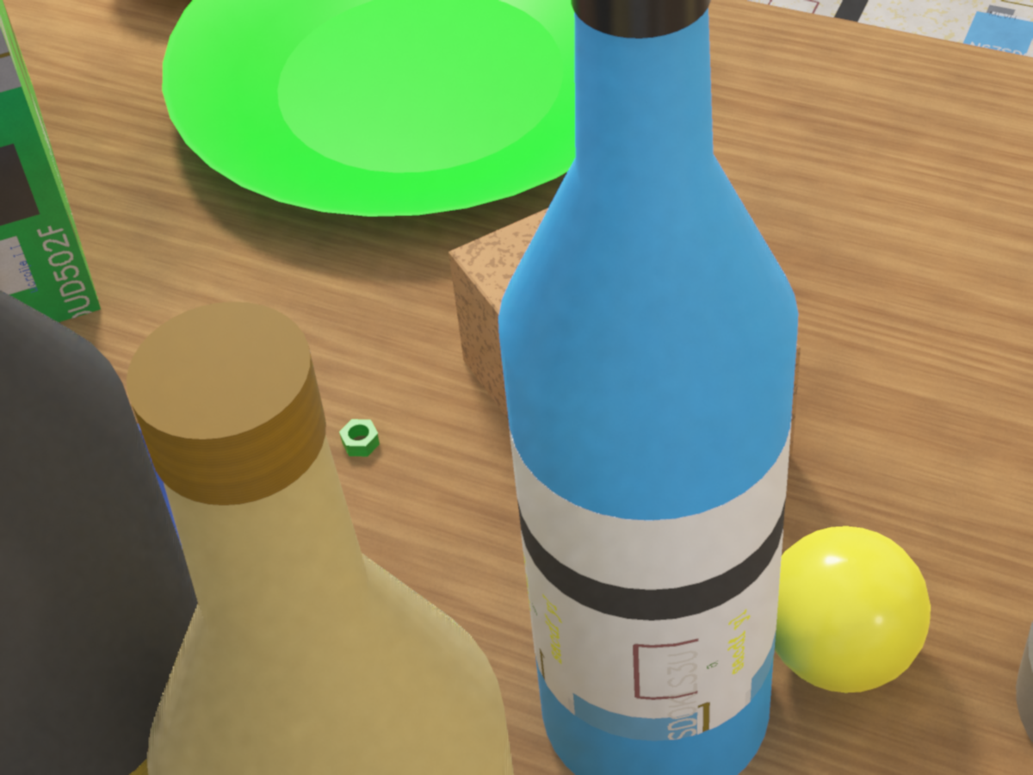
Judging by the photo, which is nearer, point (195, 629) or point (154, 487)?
point (195, 629)

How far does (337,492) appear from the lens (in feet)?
0.999

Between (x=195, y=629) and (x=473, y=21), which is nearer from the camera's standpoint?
(x=195, y=629)

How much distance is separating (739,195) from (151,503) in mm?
417

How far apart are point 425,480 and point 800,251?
0.188 metres

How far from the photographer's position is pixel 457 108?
0.787 meters

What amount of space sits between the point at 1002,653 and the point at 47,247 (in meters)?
0.392

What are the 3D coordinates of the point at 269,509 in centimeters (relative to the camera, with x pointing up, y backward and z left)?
(-2.0, -28.9, 4.1)

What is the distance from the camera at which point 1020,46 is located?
2007 millimetres

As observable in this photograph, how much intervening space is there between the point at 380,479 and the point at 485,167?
6.64 inches

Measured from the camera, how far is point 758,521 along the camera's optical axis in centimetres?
46.3

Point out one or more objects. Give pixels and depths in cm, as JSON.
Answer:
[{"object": "plate", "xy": [376, 99], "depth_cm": 79.5}]

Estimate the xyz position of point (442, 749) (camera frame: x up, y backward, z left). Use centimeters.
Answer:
(-7.2, -34.4, 1.5)

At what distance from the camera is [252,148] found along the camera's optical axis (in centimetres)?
76.4

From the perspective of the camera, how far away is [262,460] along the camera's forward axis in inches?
10.97

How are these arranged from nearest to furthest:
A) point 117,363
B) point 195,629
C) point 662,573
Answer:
point 195,629, point 662,573, point 117,363

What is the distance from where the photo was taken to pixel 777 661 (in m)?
0.587

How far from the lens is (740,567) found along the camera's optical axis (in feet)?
1.547
